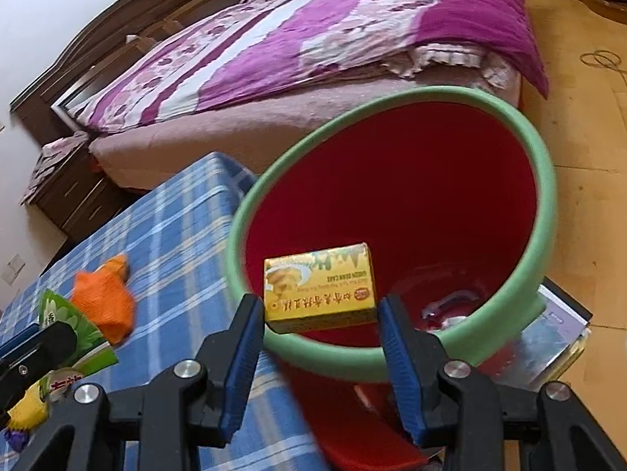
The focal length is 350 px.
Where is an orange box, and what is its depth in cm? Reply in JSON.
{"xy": [316, 291], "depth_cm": 12.3}
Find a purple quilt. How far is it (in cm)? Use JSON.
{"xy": [310, 47], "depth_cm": 72.9}
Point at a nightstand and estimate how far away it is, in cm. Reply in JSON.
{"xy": [78, 197], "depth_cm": 152.3}
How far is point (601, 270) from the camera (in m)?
0.618
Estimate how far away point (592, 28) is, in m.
1.308
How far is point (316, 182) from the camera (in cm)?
34.1
